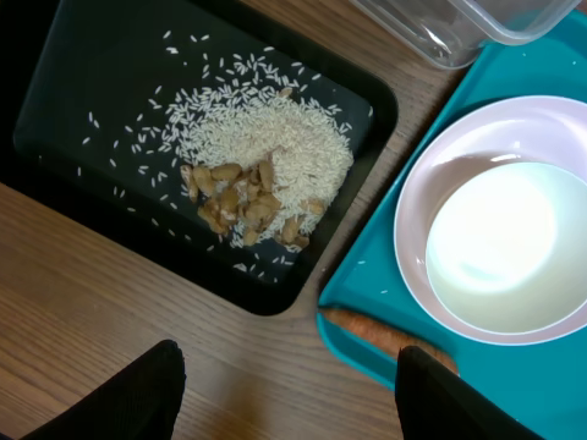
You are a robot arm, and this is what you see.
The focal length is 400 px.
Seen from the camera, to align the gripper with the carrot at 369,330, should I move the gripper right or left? Right
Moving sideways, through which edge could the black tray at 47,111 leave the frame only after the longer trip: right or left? Right
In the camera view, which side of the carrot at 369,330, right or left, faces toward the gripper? Left
